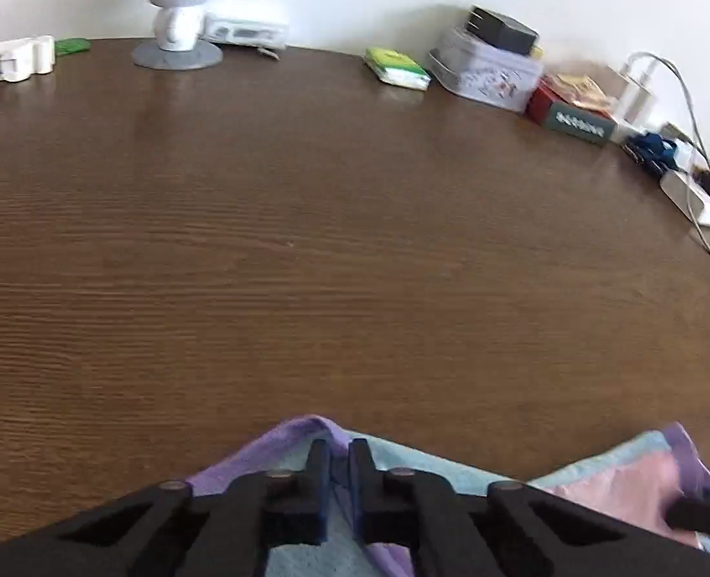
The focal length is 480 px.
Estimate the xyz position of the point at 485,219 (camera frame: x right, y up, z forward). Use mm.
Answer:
(85, 46, 310)

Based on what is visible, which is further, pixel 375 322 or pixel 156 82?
pixel 156 82

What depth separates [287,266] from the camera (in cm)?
23.1

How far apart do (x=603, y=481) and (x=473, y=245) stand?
0.155 metres

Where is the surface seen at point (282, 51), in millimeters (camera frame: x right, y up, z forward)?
(-71, 242, 449)

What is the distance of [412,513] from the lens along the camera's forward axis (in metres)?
0.091

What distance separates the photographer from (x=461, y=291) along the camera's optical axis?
25.2cm

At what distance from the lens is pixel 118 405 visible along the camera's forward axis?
6.30 inches

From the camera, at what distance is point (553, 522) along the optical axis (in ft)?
0.263

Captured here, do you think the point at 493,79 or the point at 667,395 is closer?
the point at 667,395

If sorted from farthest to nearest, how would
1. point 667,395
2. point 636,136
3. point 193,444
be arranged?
point 636,136, point 667,395, point 193,444

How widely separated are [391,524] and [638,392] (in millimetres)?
207

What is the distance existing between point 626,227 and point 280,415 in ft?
1.129

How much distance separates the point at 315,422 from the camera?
172 millimetres

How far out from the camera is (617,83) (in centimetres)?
50.7

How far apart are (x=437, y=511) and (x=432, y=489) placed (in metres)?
0.012

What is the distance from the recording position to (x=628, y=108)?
524mm

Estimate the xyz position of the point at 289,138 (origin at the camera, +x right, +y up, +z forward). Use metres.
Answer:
(-0.044, 0.103, 0.321)

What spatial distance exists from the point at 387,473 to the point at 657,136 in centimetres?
58.7

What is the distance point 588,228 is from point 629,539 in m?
0.326

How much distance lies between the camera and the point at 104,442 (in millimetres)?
148

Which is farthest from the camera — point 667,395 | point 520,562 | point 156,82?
point 156,82

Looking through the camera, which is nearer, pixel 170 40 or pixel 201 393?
pixel 201 393
